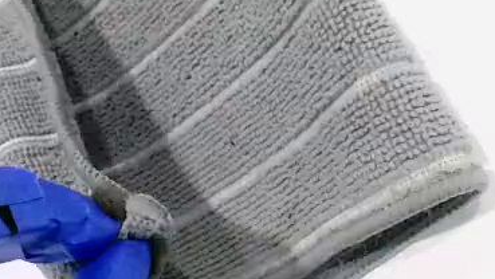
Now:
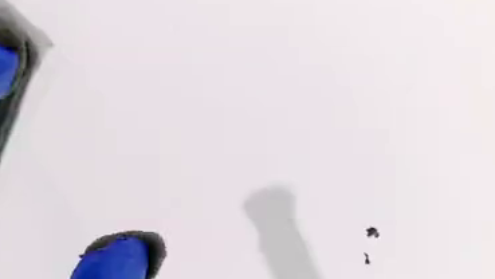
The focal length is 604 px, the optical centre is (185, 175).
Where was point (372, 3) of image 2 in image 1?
out of view
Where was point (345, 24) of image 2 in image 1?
out of view
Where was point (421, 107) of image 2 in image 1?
out of view
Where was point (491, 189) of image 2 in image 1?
out of view
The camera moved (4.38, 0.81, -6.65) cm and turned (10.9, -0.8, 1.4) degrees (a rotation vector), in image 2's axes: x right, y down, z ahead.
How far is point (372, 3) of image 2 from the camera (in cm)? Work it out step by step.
Match in image 1: out of view, so can't triangulate
Depth ≈ 19.3 cm
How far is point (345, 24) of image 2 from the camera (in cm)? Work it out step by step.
Match in image 1: out of view, so can't triangulate
Depth ≈ 19.8 cm
